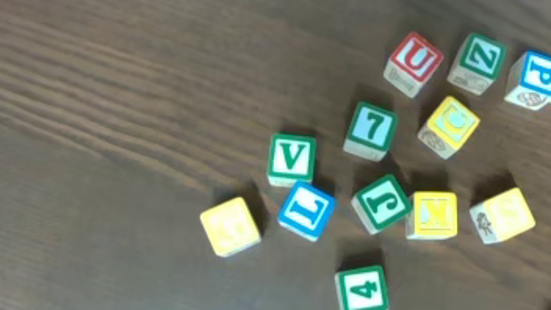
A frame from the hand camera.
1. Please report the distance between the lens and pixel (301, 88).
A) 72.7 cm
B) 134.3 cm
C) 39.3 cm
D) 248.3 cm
C)
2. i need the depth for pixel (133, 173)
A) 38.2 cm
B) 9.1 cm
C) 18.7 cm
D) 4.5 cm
A)
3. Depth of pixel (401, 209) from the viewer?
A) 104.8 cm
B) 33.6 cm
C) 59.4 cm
B)
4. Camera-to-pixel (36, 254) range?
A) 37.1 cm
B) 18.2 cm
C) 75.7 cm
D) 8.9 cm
A)
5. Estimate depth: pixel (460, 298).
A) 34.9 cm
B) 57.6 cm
A)
